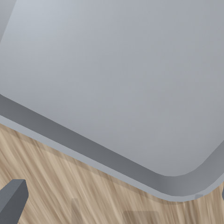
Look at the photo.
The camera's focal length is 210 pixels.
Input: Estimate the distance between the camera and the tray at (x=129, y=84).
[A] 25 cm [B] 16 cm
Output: [B]
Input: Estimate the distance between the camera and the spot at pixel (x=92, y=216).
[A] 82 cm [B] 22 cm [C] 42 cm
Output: [B]
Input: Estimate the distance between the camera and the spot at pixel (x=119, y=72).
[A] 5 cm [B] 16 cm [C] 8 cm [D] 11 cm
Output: [B]
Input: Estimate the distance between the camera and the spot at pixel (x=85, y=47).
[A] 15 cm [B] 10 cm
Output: [A]
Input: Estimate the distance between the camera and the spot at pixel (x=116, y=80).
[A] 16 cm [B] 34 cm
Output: [A]
